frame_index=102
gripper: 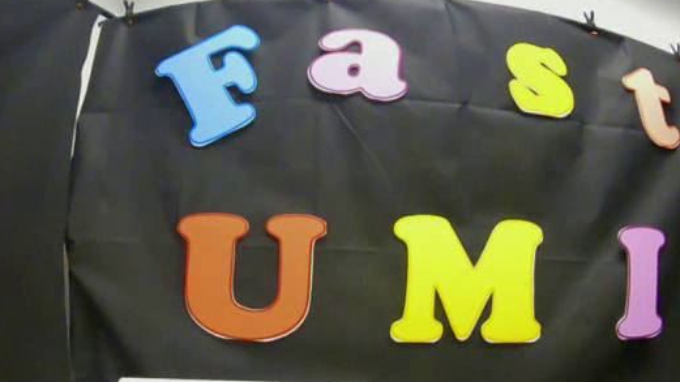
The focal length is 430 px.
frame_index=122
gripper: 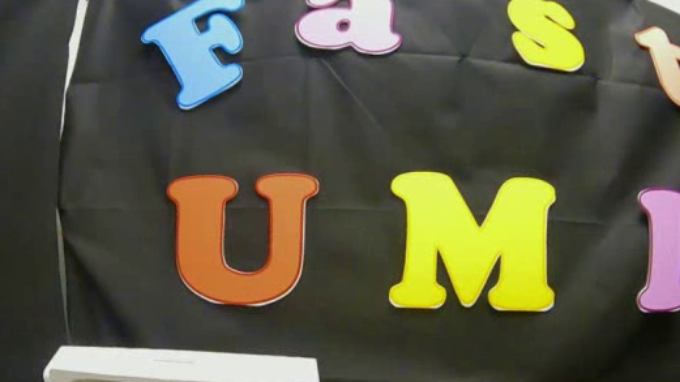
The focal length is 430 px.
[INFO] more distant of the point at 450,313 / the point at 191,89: point at 191,89
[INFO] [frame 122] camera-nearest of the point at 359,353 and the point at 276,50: point at 359,353
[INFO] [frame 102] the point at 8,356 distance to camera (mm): 556
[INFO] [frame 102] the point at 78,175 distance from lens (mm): 838
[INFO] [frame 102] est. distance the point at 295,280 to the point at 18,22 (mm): 936
